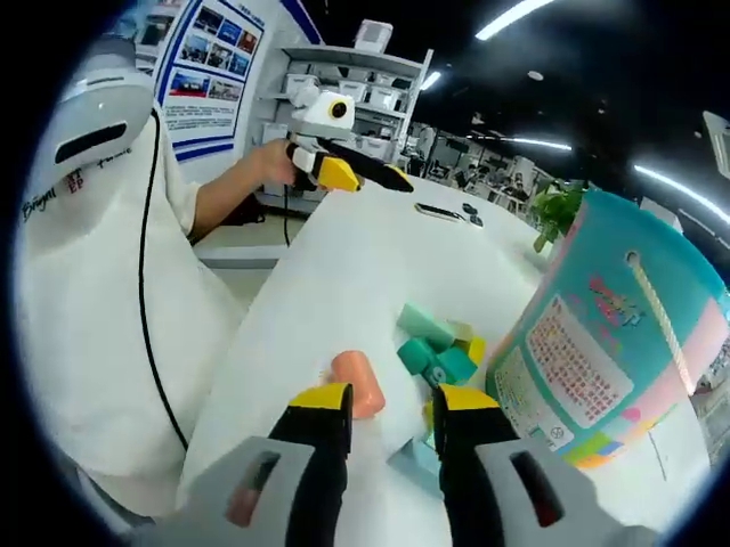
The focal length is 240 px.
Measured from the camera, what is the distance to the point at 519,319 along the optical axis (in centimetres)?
20.9

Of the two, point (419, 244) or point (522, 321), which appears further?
point (419, 244)

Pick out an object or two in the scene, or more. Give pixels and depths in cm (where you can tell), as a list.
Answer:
- tub (610,331)
- white label panel (561,362): 12.0 cm

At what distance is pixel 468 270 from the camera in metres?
0.42

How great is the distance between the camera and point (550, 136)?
133.07 inches

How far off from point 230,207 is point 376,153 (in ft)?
7.14

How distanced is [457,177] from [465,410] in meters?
6.74

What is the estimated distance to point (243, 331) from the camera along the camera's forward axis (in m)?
0.18

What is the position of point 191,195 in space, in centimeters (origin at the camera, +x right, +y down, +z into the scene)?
(-33.2, -14.3, 29.2)

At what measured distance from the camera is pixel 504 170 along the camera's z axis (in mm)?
5191

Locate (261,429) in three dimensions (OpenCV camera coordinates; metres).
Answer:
(-0.083, 0.102, 0.122)

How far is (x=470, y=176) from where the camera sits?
5729mm

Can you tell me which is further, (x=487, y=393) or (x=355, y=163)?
(x=355, y=163)

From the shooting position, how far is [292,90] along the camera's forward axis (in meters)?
1.67

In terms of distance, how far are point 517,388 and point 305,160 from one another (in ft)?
0.98

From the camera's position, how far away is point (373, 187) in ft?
2.77

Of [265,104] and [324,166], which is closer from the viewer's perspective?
[324,166]

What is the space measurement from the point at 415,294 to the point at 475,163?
256.78 inches
